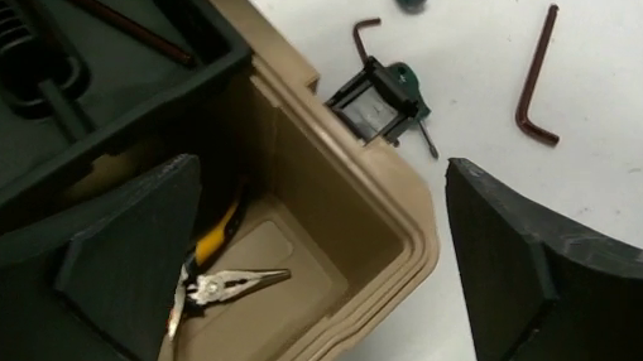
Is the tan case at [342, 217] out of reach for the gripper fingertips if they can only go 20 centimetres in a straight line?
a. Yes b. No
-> b.
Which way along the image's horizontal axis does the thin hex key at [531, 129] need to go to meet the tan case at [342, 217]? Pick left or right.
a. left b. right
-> a.
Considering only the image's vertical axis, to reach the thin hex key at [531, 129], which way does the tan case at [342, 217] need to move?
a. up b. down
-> a.
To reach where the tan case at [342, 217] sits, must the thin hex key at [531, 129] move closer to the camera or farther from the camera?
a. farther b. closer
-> b.
